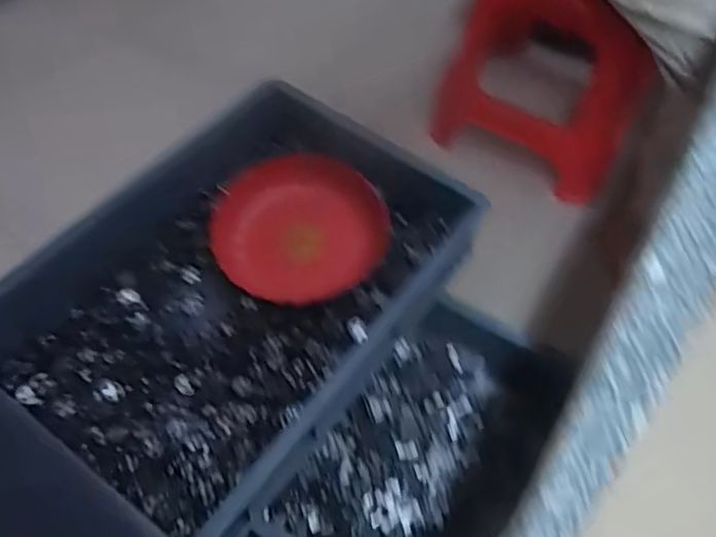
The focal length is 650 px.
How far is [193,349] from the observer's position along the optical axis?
94.1cm

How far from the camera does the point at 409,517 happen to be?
0.837 metres

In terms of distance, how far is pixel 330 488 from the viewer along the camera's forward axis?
0.867 metres

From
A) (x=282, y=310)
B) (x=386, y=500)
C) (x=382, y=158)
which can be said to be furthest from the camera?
(x=382, y=158)

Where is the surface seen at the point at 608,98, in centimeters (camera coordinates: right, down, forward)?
(49.4, -33.4, 125.8)

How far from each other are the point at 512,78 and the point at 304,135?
938mm

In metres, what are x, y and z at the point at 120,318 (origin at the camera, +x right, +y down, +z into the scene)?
(-0.340, 0.071, 0.957)

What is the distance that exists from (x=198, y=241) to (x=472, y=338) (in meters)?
0.453

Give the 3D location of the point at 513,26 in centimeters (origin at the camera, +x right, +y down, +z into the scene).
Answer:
(31.0, -48.3, 128.4)

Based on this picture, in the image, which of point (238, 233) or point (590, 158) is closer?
point (238, 233)

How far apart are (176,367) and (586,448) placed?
2.176 ft

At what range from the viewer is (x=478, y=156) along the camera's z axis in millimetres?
1431

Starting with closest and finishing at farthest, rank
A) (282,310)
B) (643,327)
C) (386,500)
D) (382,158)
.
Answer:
(643,327), (386,500), (282,310), (382,158)

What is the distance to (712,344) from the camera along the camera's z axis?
15.49 inches

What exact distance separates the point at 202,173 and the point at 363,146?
10.21 inches

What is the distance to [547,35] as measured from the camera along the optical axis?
170.2 cm

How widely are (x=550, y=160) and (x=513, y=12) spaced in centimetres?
31.0

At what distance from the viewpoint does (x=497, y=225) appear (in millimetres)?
1422

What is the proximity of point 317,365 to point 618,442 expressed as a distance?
0.591 metres

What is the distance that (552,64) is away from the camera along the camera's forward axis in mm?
1736

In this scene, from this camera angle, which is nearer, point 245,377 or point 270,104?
point 245,377

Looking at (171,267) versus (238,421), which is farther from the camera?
(171,267)

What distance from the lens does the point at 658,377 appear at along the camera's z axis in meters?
0.361
